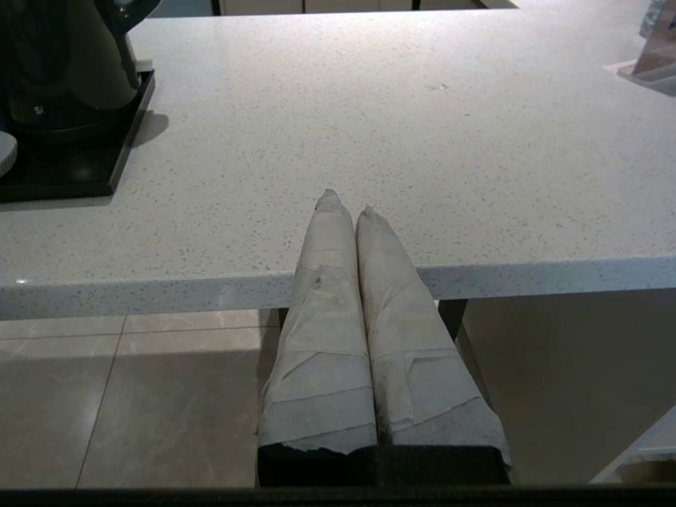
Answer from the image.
1. Let me know whether the tray near (73, 176) is farther from the camera than 70cm.
no
2. Any idea how far the tray near (73, 176) is from the surface at (655, 392)?
74.6cm
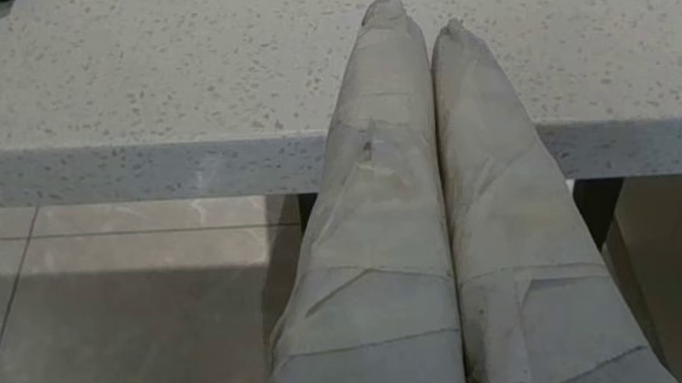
3. Let me know whether the surface at (42, 274) is farther from the camera than 70cm.
yes
4. Any idea how far the surface at (123, 254) is from the surface at (173, 285)?
10.6cm
